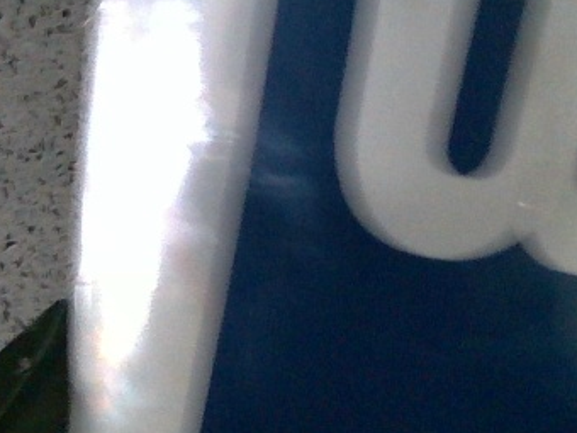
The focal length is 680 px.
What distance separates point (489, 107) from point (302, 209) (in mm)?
21

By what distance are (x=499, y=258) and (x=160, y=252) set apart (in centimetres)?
3.5

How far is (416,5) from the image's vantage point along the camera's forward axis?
65 mm

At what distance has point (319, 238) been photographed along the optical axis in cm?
6.8

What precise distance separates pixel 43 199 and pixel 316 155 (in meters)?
0.090

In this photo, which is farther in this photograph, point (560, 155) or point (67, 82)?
point (67, 82)

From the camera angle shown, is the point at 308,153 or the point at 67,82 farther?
the point at 67,82

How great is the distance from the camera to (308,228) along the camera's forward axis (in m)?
0.068

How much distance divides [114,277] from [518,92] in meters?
0.046

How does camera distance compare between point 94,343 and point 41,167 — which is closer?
point 94,343

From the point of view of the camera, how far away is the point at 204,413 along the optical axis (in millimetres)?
72

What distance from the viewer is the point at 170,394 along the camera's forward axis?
7.3 centimetres

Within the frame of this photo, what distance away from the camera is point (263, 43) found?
66mm

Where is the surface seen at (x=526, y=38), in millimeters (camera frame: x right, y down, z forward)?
(23, -17, 67)

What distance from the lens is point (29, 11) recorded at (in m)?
0.134

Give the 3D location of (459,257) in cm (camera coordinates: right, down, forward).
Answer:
(1.7, 0.4, 6.9)

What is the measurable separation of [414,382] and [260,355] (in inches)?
0.61

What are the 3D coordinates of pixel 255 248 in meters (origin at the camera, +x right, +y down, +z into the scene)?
(-0.003, 0.003, 0.069)

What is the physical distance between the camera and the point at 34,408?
0.077 metres

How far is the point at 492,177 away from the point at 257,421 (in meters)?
0.034

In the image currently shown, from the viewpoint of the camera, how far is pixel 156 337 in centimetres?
7.3
